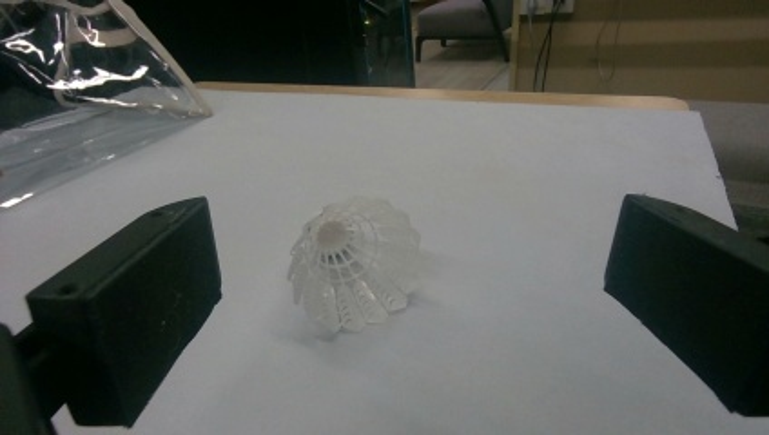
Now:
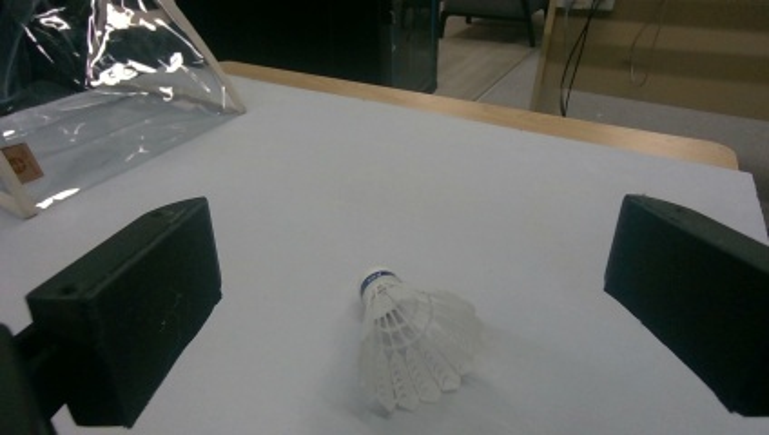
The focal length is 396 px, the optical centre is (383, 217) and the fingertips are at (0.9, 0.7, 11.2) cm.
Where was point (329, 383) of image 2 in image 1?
[275, 318]
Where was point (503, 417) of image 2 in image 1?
[450, 328]
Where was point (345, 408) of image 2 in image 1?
[290, 338]
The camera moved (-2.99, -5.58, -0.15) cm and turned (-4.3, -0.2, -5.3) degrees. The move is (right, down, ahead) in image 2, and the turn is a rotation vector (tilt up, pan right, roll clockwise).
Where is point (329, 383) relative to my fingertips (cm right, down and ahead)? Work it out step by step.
Same point in image 1: (275, 318)
Lens distortion: small
Corrected for the turn = (275, 318) rotated by (4.3, 0.2, 5.3) degrees = (271, 277)
Disparity in y = 277 - 383 = -106 px
Pixels from centre = 277 - 217 = 60 px
Depth = (focal length * move down - pixels from centre * move ahead) / disparity = (396 * (-5.58) - 60 * (-0.15)) / (-106) = (-2209.68 - (-9)) / (-106) = -2200.68 / (-106) = 20.8 cm
Right of the camera = (x - centre x) * depth / focal length = (329 - 383) * 20.8 / 396 = -2.8 cm
Down from the camera = (y - centre y) * depth / focal length = (383 - 217) * 20.8 / 396 = 8.7 cm
From the fingertips = (right, down, depth) - fingertips = (-2.8, 8.7, 20.8) - (0.9, 0.7, 11.2) = (-3.7, 8.0, 9.6) cm
If I closed now, would that point be between the fingertips? no
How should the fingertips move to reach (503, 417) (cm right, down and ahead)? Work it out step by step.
Same point in image 1: (450, 328)
Lens distortion: small
Corrected for the turn = (450, 328) rotated by (4.3, 0.2, 5.3) degrees = (441, 302)
Disparity in y = 302 - 417 = -115 px
Pixels from centre = 302 - 217 = 85 px
Depth = (focal length * move down - pixels from centre * move ahead) / disparity = (396 * (-5.58) - 85 * (-0.15)) / (-115) = (-2209.68 - (-12.75)) / (-115) = -2196.93 / (-115) = 19.1 cm
Right of the camera: about 5.8 cm
Down from the camera: about 9.8 cm
From the fingertips = (right, down, depth) - fingertips = (5.8, 9.8, 19.1) - (0.9, 0.7, 11.2) = (4.9, 9.1, 7.9) cm
If I closed now, would that point be between the fingertips? no
